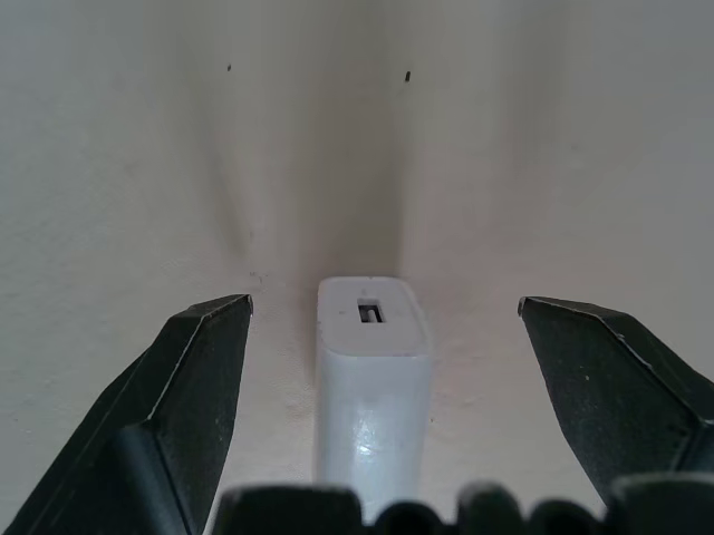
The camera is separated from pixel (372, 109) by 0.110 meters.
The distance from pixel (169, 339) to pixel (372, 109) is 0.073 meters.
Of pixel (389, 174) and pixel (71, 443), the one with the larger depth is pixel (389, 174).
